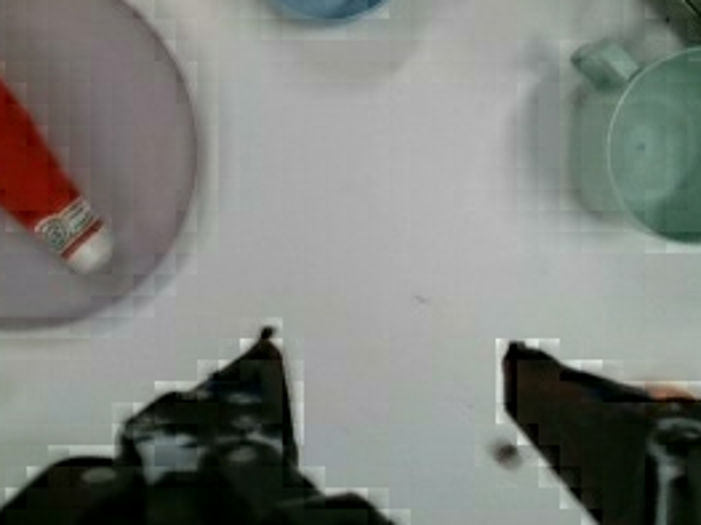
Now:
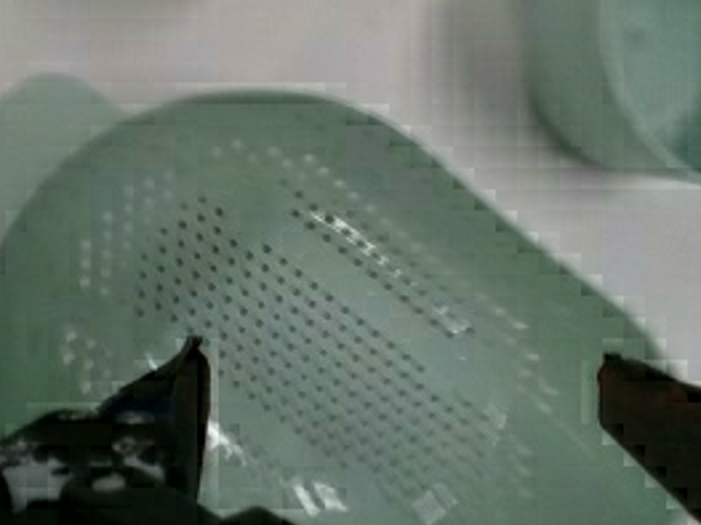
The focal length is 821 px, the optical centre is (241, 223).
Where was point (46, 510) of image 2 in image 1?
on the gripper
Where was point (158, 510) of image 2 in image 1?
on the gripper
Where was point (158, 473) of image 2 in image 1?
on the gripper
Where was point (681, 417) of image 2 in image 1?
on the gripper
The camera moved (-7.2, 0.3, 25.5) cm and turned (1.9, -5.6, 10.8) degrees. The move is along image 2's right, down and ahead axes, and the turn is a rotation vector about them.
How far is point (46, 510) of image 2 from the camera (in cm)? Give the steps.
Match in image 1: it moves with the camera, so can't triangulate
Depth ≈ 10.2 cm
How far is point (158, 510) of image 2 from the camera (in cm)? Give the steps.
Match in image 1: it moves with the camera, so can't triangulate
Depth ≈ 9.6 cm
